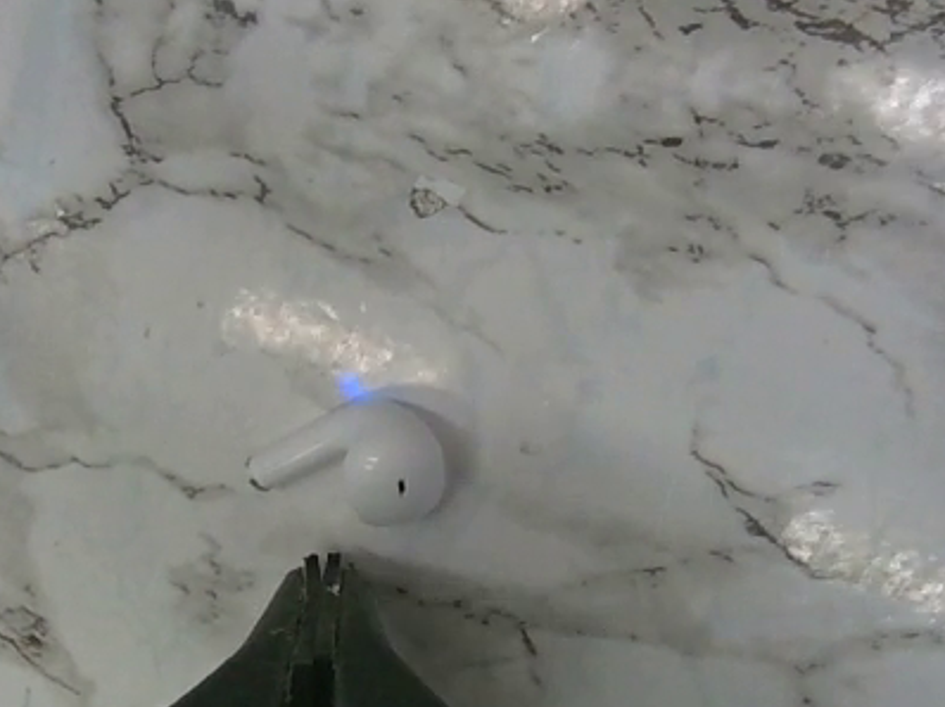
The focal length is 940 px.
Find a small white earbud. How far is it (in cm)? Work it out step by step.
Location: (388, 444)
Endpoints: (292, 433), (444, 482)
Apparent size = √((444 − 292)² + (482 − 433)²) = 160 px
Physical size ≈ 2.5 cm
Distance = focal length × physical size ÷ apparent size = 940 × 2.5 ÷ 160 = 14.7 cm
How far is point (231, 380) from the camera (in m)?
0.146
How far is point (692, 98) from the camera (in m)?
0.115
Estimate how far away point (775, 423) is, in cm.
12.6
